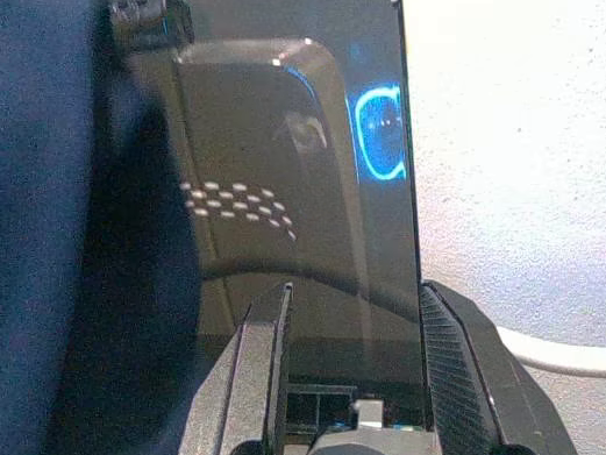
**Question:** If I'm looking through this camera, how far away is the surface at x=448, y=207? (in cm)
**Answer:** 50.9 centimetres

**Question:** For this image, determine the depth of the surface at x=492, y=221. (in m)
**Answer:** 0.493 metres

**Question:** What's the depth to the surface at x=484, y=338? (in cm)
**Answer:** 8.5 centimetres

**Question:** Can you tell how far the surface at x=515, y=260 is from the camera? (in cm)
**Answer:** 48.8 centimetres

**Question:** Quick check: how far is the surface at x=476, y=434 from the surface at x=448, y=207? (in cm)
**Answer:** 45.8 centimetres

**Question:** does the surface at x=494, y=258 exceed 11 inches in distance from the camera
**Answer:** yes

